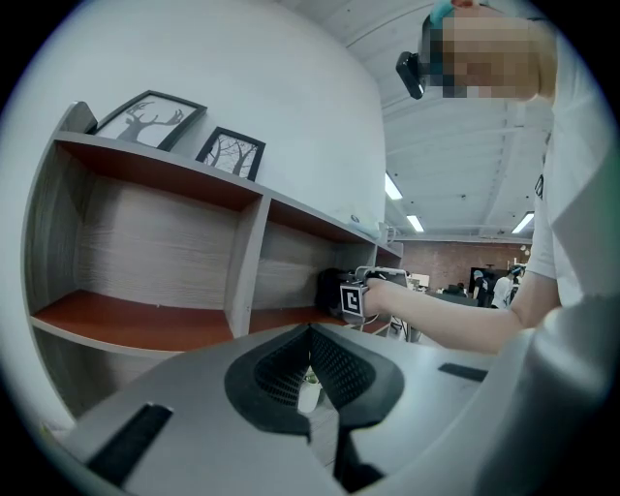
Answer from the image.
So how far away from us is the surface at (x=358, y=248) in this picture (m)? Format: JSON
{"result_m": 0.406}
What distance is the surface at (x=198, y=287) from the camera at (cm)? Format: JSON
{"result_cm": 22.8}
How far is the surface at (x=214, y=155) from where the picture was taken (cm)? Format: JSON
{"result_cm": 21.1}
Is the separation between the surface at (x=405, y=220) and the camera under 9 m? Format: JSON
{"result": true}
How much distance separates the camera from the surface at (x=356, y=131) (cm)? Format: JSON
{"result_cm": 54.0}
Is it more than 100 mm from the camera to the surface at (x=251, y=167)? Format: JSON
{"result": true}
